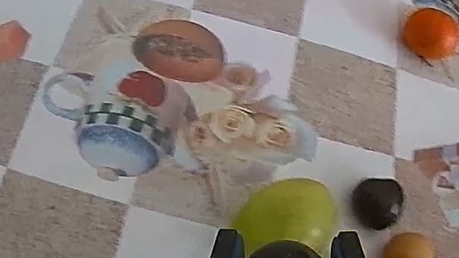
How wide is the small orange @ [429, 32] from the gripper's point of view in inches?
1.5
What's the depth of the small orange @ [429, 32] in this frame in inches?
10.9
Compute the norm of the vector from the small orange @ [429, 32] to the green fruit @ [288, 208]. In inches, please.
6.1
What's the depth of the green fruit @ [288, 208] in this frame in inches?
7.6
